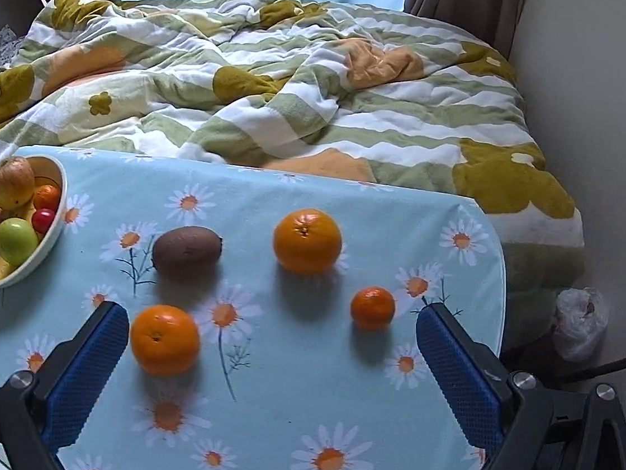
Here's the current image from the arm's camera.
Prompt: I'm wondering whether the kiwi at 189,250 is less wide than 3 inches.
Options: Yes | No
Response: Yes

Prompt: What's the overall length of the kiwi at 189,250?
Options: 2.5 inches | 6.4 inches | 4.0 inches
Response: 2.5 inches

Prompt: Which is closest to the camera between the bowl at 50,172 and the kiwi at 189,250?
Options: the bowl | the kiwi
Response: the kiwi

